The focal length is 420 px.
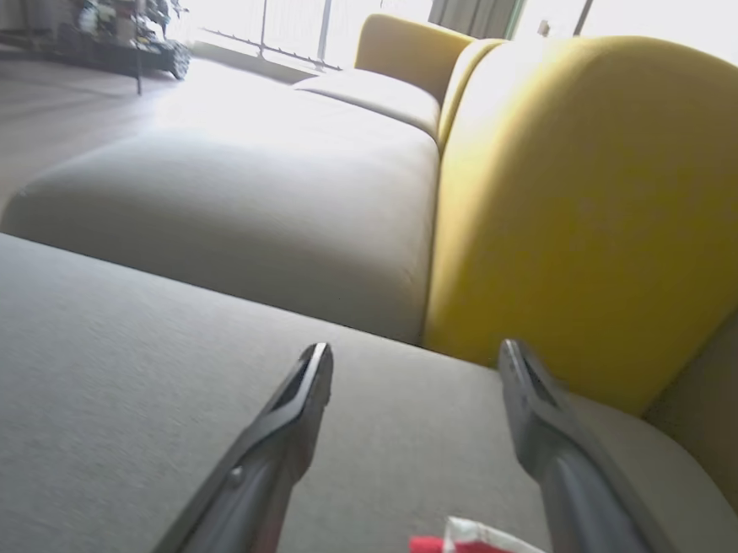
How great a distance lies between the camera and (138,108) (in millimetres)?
2155

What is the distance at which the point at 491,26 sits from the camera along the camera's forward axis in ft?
10.53

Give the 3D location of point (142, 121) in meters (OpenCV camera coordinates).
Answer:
(-1.001, -0.681, 2.003)

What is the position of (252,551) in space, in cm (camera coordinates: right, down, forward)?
(-1.8, 4.2, 6.2)

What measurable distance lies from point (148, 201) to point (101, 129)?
152.0 cm

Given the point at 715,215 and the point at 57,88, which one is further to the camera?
the point at 57,88

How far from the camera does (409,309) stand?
591 mm

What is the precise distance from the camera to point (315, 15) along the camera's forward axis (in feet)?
11.80

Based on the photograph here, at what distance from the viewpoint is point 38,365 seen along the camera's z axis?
0.973ft

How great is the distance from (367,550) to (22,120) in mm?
2096

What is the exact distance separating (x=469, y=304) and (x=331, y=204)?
0.33 m

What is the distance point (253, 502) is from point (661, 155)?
45.4 cm

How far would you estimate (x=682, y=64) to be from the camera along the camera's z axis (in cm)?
37.6

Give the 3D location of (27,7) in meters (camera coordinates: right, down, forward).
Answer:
(-1.897, -1.498, 2.532)

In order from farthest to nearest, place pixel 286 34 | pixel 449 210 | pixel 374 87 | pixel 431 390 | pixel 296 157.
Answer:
pixel 286 34, pixel 374 87, pixel 296 157, pixel 449 210, pixel 431 390

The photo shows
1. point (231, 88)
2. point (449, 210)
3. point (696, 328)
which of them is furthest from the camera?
point (231, 88)

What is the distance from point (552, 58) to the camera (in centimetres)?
45.1

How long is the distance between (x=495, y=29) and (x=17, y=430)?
12.277 feet

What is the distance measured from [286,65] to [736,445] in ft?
13.02

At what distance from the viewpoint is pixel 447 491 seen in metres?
0.28

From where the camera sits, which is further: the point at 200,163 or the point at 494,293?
the point at 200,163

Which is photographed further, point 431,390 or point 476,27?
point 476,27

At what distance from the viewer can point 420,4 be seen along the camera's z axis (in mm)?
3406
